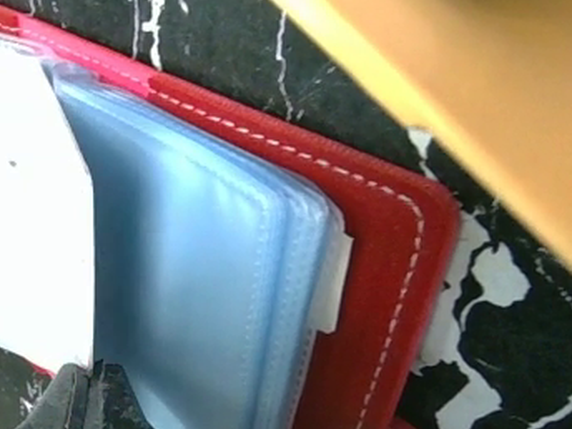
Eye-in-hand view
Is the surface at (215, 413) more distant from the camera than 80 millimeters?
=> Yes
Camera distance of the surface at (401, 348)?
=> 113 millimeters
Depth ordering question: the surface at (5, 202) in front of the surface at (152, 97) relative to the camera?
=> No
Guess how far the surface at (353, 212) is from the lens.
=> 111 millimeters
How far does the surface at (479, 391) lie from the point of view of this shot?
=> 111 millimeters
What's the range from the camera to the surface at (351, 296)?
=> 115 millimeters
How far is the surface at (353, 212) located from the surface at (351, 296)?
=> 13 millimeters
